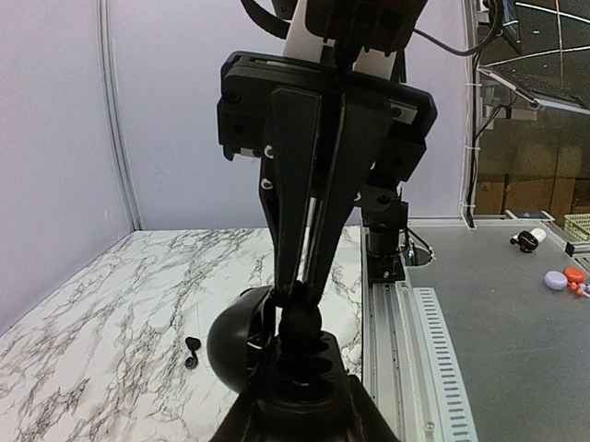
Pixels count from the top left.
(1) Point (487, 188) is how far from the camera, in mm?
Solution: approximately 2295mm
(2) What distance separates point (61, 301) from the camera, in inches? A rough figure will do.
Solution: approximately 21in
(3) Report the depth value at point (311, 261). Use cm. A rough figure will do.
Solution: approximately 10cm
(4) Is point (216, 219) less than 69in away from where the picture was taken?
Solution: yep
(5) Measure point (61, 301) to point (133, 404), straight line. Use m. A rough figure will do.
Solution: approximately 0.39m
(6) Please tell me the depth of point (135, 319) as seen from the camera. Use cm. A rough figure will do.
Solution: approximately 49cm
